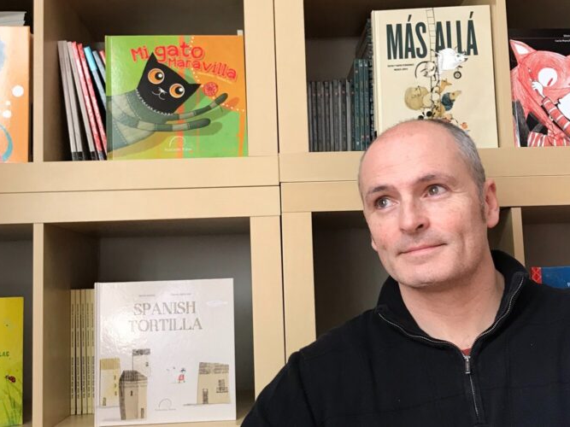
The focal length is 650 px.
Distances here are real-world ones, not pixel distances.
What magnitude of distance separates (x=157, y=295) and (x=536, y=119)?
2.99 feet

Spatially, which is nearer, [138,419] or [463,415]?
[463,415]

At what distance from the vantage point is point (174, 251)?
1782mm

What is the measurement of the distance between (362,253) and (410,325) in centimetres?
62

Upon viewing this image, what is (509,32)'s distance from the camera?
58.7 inches

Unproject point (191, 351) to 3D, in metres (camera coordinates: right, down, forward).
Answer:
(-0.20, 0.29, 1.38)

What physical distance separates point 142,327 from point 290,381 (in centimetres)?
37

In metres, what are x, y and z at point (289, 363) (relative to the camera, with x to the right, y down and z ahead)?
(0.01, 0.28, 1.22)

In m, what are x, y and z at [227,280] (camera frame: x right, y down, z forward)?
(-0.12, 0.14, 1.40)

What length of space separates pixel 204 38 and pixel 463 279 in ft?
2.48

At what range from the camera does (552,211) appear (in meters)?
1.50

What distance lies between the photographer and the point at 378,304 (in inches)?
50.3

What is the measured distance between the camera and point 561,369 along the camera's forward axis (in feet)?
3.77

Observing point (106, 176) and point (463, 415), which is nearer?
point (463, 415)

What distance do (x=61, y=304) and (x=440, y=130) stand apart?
890 millimetres

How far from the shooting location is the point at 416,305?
1259mm

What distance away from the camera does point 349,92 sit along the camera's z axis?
4.93 feet

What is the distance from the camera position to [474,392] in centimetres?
113

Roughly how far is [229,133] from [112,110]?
0.26m

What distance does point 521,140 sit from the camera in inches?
56.3
